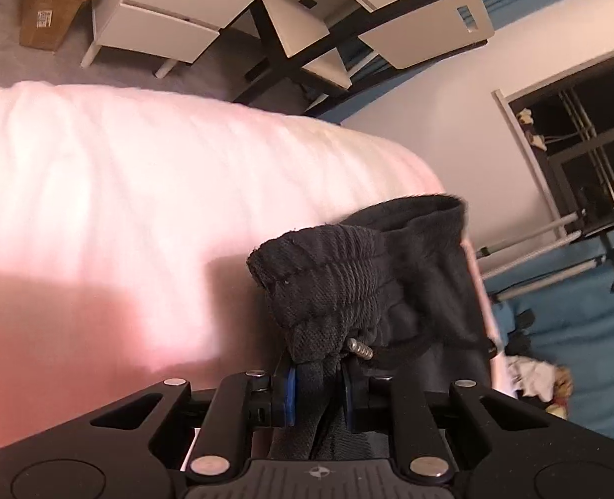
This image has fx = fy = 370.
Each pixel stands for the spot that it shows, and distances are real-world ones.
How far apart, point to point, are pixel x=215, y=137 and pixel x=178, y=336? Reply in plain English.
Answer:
Estimated: 14.6 centimeters.
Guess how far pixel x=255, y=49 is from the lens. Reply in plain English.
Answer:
Roughly 153.1 centimeters from the viewpoint.
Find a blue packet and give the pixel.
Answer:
I can't spot any blue packet.
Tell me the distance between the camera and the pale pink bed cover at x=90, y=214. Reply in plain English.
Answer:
It's 15.2 centimeters away.
